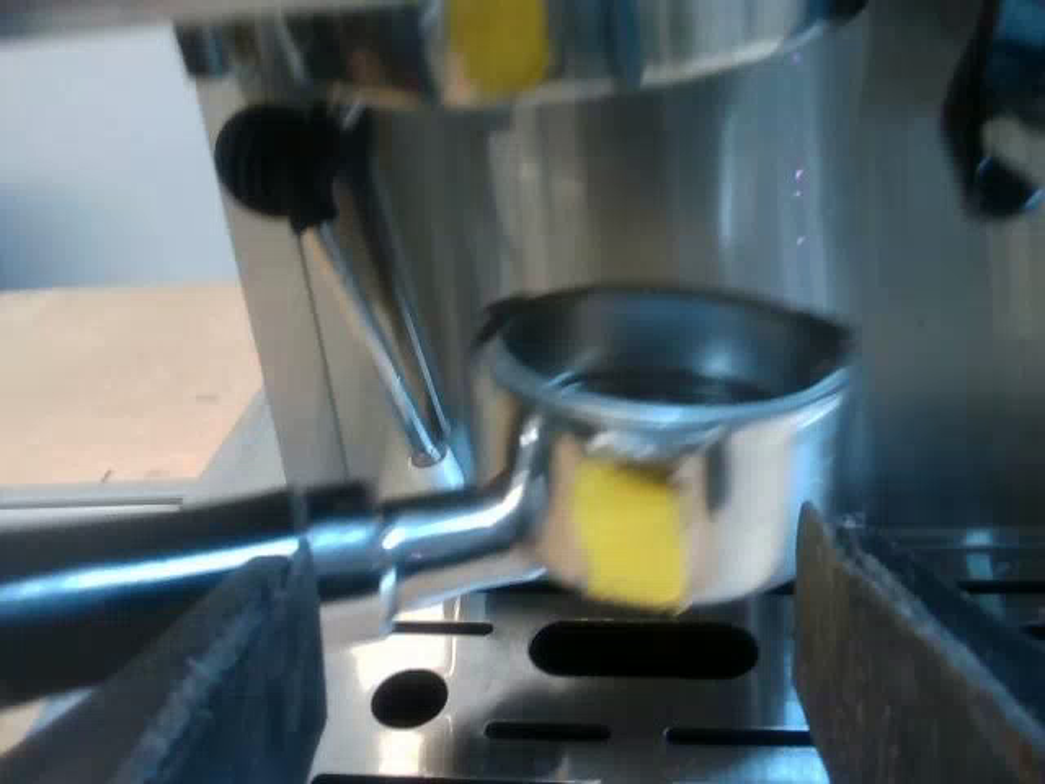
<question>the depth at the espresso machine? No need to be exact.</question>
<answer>In this image, the depth of the espresso machine is roughly 236 mm.</answer>
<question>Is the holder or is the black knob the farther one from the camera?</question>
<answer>Seen from the camera, of the holder and the black knob the further one is the black knob.</answer>
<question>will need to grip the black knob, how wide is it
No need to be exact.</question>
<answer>The black knob has a width of 28 mm.</answer>
